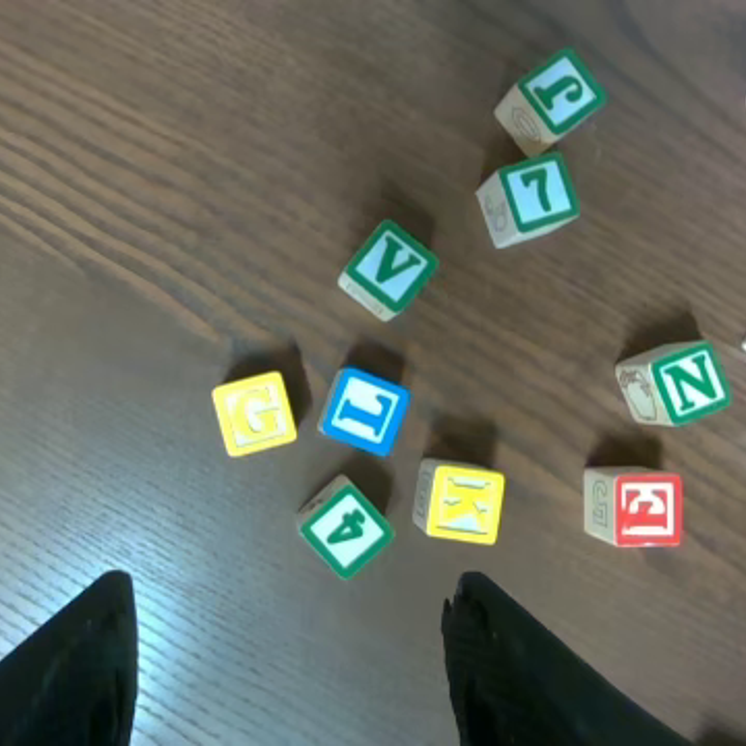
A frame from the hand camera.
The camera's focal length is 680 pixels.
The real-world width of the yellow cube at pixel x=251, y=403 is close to 29 millimeters.
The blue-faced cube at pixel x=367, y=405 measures 32 millimeters across.
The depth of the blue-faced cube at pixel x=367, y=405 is 284 millimeters.
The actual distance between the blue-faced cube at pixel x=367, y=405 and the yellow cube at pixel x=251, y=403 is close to 49 millimeters.
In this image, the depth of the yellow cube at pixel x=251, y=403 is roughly 283 millimeters.
